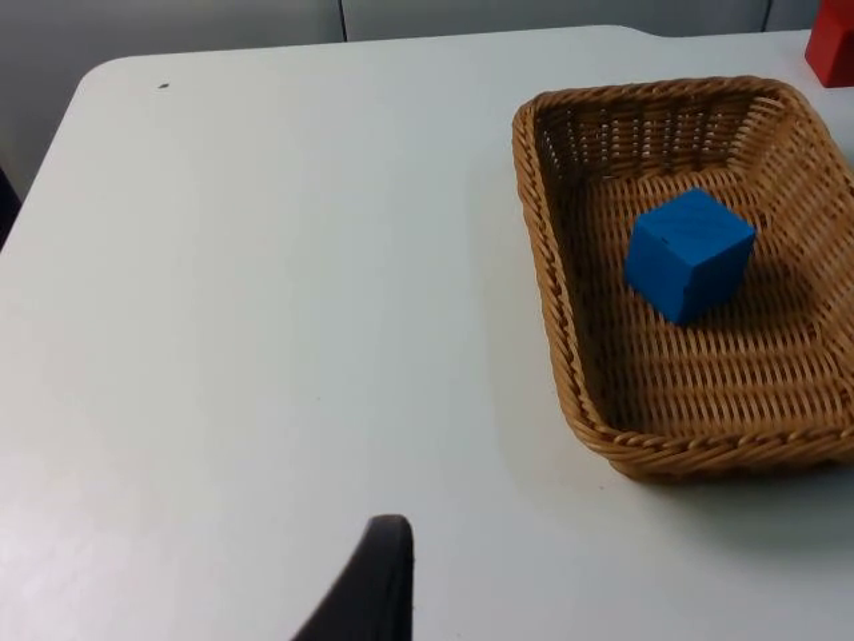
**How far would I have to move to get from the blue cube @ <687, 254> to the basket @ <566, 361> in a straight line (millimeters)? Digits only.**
106

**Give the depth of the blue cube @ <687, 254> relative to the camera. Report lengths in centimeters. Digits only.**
47.1

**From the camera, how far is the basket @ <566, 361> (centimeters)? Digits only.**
42.8

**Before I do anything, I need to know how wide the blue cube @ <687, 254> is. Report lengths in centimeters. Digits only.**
7.9

